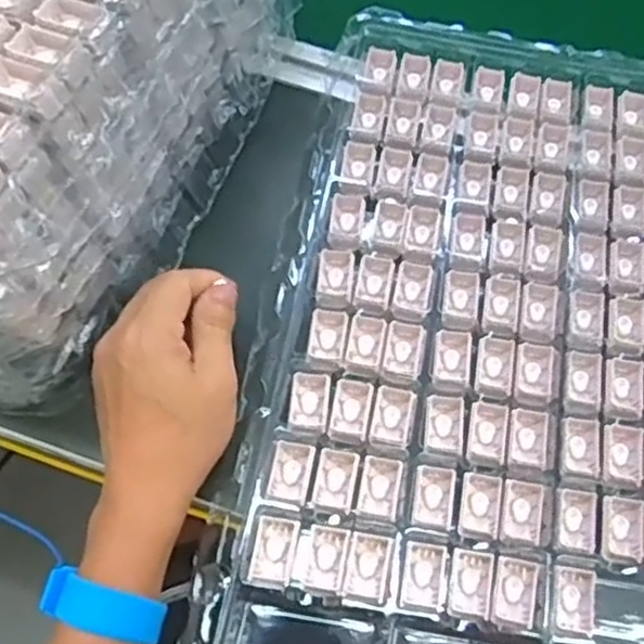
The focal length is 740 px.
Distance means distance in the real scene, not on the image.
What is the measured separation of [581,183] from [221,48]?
251 mm

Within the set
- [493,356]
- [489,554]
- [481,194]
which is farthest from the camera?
[481,194]

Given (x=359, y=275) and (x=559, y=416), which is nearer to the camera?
(x=559, y=416)

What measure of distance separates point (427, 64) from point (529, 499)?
31.7 cm

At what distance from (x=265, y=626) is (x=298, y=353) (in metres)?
0.149

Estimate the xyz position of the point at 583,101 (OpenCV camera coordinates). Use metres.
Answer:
(0.184, -0.154, 0.508)

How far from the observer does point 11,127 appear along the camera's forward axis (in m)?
0.354

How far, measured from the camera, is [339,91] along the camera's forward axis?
530mm

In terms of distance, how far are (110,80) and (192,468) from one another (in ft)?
0.678

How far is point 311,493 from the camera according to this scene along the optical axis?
40.4 centimetres

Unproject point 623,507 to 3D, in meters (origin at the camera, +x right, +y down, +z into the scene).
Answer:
(0.169, 0.104, 0.393)

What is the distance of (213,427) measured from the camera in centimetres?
38.9

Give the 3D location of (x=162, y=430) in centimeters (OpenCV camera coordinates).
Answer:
(-7.8, 5.5, 37.3)

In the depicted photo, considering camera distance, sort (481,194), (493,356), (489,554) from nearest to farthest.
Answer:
1. (489,554)
2. (493,356)
3. (481,194)

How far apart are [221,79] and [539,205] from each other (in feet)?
0.736

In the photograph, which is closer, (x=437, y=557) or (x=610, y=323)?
(x=437, y=557)

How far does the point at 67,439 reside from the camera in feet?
1.435

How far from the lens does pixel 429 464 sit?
0.407 metres

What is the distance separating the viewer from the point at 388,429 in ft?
1.384

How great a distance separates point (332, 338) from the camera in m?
0.448

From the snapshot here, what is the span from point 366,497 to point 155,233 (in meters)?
0.200

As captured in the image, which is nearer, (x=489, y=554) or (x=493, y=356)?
(x=489, y=554)

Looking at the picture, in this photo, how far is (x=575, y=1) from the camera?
0.790m
